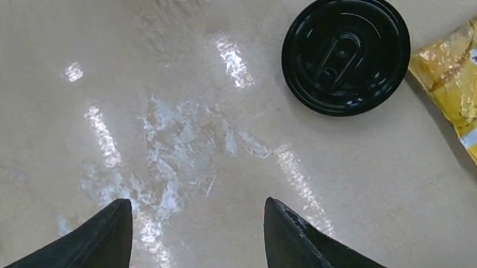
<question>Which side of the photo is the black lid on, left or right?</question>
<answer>right</answer>
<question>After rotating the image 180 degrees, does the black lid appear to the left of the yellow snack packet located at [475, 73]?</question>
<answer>no</answer>
